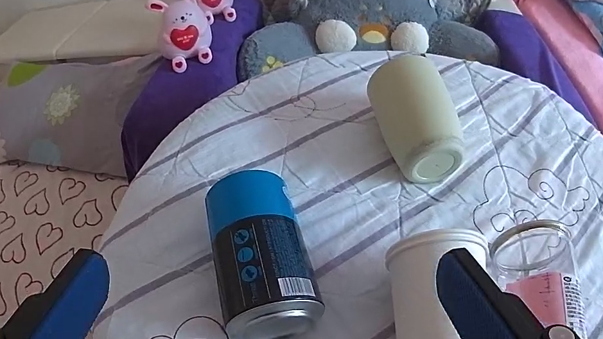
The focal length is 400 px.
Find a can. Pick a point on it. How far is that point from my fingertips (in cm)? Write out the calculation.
Where the fingertips would meet: pixel (269, 242), depth ≈ 13.1 cm
Can: pixel (270, 296), depth ≈ 22.1 cm
Ahead = object depth − fingertip depth = 22.1 − 13.1 = 9.0 cm
Right of the fingertips ≈ 0.0 cm
Down from the fingertips ≈ 5.9 cm
Straight-line distance = √(ahead² + right² + down²) = √(9.0² + 0.0² + 5.9²) = 10.8 cm
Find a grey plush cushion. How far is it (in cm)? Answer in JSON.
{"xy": [59, 113], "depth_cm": 100.0}
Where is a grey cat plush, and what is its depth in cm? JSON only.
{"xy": [348, 4], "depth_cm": 91.5}
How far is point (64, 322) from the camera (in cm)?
7.9
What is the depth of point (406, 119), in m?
0.336
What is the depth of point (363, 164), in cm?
37.2
